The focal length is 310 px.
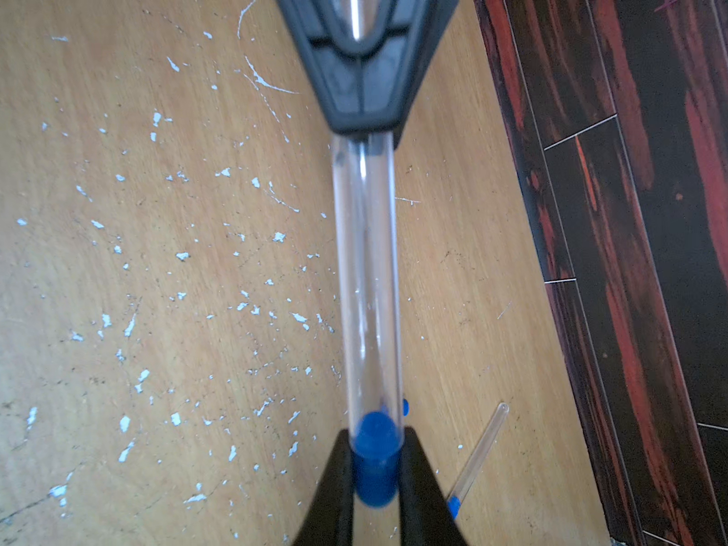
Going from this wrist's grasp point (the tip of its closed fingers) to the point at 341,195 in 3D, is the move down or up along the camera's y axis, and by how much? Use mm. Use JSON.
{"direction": "up", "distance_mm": 68}

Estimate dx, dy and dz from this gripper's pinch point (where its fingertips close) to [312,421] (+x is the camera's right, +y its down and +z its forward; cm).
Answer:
(-4.9, 7.7, 18.6)

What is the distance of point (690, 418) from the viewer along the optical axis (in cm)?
45.5

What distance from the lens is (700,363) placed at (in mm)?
433

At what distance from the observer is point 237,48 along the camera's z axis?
0.952 ft

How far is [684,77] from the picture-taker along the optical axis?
1.258 ft

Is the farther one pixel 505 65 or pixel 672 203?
pixel 505 65

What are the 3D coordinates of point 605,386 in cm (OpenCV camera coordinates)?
(43.3, 19.0, 53.9)

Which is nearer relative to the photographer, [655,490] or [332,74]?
[332,74]

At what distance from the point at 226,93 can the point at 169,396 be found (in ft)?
0.80

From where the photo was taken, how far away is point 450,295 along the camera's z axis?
0.41 m

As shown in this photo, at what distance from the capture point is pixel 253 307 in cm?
26.7

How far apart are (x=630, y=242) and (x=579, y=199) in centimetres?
9.6

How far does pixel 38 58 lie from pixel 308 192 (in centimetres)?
20.2

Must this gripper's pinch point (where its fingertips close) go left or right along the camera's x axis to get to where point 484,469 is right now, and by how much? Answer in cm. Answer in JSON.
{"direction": "right", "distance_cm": 15.8}

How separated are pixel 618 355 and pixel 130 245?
686 mm

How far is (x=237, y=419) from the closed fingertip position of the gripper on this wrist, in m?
0.20

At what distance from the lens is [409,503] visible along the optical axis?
0.220 ft

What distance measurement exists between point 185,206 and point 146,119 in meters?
0.07

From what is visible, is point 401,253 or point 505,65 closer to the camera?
point 401,253

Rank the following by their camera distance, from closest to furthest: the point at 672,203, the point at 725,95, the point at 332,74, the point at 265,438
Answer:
1. the point at 332,74
2. the point at 265,438
3. the point at 725,95
4. the point at 672,203

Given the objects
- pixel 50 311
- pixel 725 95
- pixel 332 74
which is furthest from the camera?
pixel 725 95

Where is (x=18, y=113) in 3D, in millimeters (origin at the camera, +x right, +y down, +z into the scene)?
(-224, -96, 202)

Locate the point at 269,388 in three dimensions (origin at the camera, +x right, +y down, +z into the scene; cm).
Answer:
(-8.1, 9.3, 26.5)

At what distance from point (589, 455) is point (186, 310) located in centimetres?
72.8

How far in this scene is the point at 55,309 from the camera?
19.9 centimetres

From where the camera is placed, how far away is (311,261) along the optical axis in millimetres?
304
